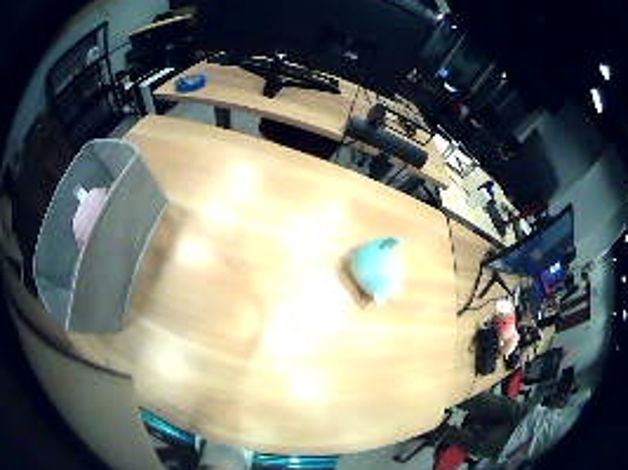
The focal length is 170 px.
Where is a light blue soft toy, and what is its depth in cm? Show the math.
Location: (379, 269)
Endpoints: (349, 270), (401, 270)
Size in the image = 401 − 349 = 52 px
Real size ≈ 10.3 cm
Depth = focal length × real size / size in the image = 170 × 10.3 / 52 = 33.7 cm
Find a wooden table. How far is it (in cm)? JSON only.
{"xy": [278, 309], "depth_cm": 30.7}
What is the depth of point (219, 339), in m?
0.248
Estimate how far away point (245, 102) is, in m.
0.475
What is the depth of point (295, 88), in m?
0.596
